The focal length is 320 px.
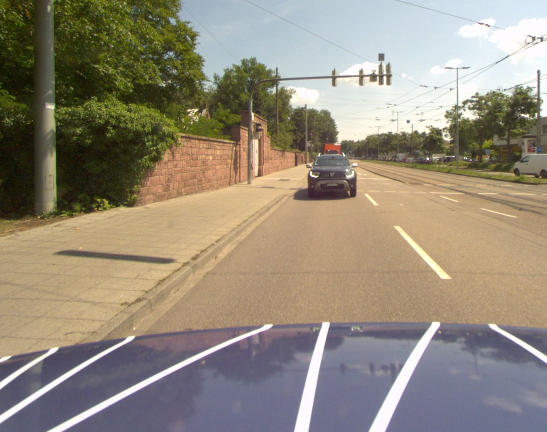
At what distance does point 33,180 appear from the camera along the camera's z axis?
24.2ft

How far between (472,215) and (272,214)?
5.75 metres

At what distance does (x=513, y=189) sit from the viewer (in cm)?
1540

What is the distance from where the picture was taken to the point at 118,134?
7.50 meters

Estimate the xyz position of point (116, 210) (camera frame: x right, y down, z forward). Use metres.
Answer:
(-3.60, -0.20, 8.49)

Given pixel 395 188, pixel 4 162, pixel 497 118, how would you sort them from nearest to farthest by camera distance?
1. pixel 4 162
2. pixel 395 188
3. pixel 497 118

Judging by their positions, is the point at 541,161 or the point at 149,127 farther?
the point at 541,161

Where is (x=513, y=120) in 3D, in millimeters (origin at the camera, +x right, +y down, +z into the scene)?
(29870, -11502, 34849)

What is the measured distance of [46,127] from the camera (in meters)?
7.27

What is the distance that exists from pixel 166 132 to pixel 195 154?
2.80m

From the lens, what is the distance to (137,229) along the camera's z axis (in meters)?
7.20

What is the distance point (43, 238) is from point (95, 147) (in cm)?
243

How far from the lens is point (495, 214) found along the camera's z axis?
341 inches

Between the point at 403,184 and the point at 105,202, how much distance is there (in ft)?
51.1

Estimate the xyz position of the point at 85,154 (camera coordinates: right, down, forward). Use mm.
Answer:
(-4318, -1525, 8339)

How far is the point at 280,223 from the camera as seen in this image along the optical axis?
830 centimetres

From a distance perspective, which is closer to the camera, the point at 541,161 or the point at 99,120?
the point at 99,120

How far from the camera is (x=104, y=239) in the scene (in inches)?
255

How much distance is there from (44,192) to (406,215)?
8323 millimetres

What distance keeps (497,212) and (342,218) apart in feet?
16.5

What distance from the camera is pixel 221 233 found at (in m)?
7.01

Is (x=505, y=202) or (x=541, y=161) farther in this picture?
(x=541, y=161)

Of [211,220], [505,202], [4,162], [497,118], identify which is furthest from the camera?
[497,118]
